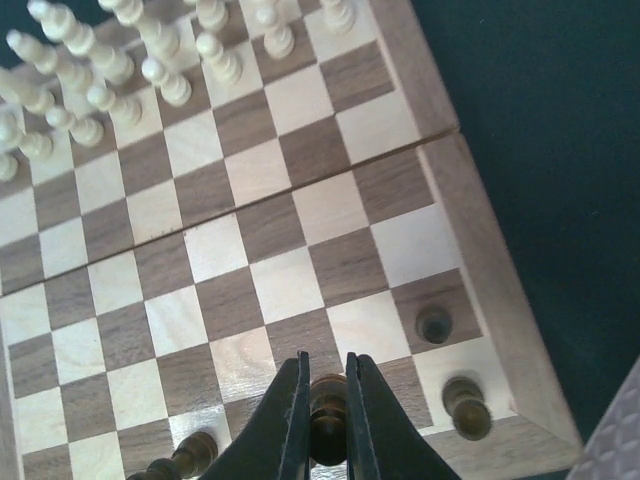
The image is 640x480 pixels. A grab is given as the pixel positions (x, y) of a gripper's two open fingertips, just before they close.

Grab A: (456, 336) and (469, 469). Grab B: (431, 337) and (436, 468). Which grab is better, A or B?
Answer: A

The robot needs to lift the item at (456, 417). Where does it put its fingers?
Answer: [[419, 398], [509, 404]]

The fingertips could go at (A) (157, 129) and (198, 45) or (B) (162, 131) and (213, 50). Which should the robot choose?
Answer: A

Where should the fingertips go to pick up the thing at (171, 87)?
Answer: [[158, 128], [194, 44]]

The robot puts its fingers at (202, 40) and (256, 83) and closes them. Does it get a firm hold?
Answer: Yes

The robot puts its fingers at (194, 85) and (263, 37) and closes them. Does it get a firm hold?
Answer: No

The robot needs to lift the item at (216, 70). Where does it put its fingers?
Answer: [[199, 90], [251, 43]]

